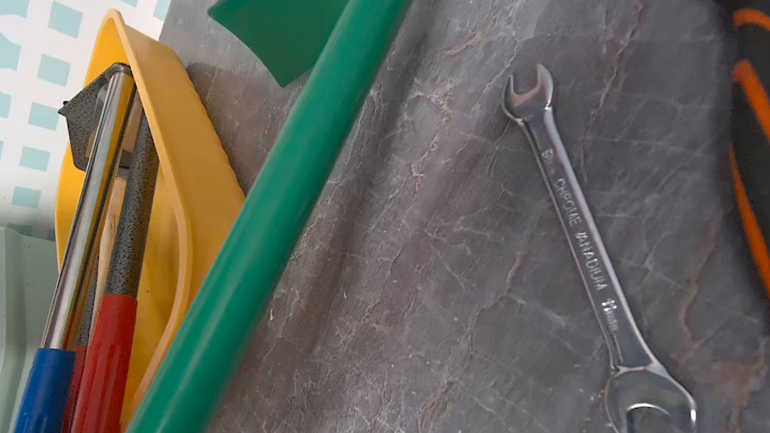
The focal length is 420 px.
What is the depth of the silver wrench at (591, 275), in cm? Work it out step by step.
True span ≈ 12.5 cm
Edge pixels: (506, 82), (650, 409)
Span in pixels = √((650 − 506)² + (409 − 82)²) = 357 px
Distance = focal length × true span / span in pixels = 420 × 12.5 / 357 = 14.7 cm
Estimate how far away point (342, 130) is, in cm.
15.5
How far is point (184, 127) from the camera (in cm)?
31.4
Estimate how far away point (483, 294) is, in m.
0.182
